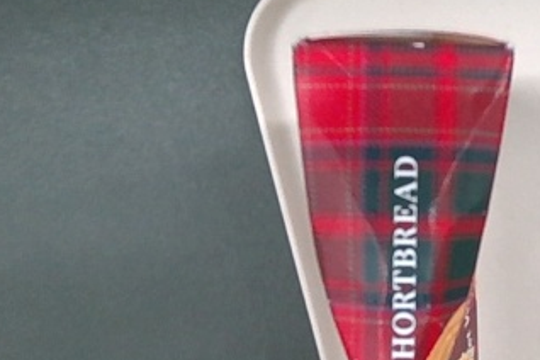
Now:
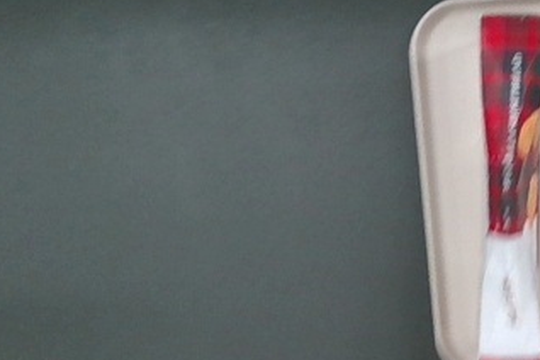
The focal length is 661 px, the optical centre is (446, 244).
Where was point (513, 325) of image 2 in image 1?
out of view
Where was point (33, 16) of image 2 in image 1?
out of view
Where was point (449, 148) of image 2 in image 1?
hidden
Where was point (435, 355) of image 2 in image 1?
out of view
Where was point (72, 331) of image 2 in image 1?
out of view
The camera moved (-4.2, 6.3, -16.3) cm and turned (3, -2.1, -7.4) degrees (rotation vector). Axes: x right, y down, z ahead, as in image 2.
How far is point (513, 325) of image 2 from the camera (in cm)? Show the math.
Same point in image 1: out of view, so can't triangulate
Estimated depth ≈ 37.5 cm
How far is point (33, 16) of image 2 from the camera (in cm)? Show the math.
Same point in image 1: out of view, so can't triangulate
Estimated depth ≈ 45.7 cm
